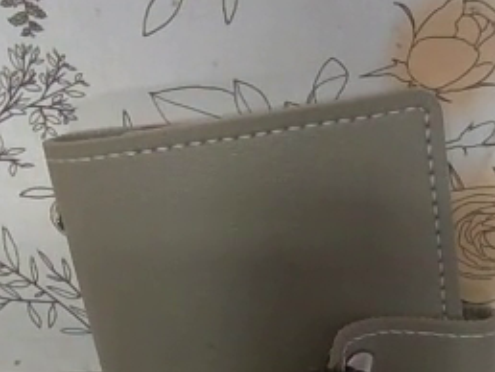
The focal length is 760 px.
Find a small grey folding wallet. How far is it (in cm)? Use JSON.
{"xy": [254, 250], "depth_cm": 14.8}
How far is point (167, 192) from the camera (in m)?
0.149
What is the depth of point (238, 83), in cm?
14.8
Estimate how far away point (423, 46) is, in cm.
14.1
